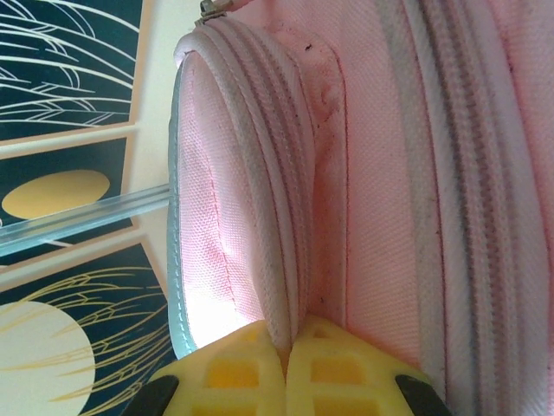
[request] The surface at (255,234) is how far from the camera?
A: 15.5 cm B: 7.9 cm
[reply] B
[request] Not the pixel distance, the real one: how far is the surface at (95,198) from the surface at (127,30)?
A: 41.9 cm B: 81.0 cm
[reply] A
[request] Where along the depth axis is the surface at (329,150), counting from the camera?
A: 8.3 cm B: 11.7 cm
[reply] A
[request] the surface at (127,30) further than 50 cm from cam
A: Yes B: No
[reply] B
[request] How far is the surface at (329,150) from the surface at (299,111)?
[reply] 1.2 cm
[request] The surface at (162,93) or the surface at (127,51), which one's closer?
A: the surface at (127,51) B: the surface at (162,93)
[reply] A
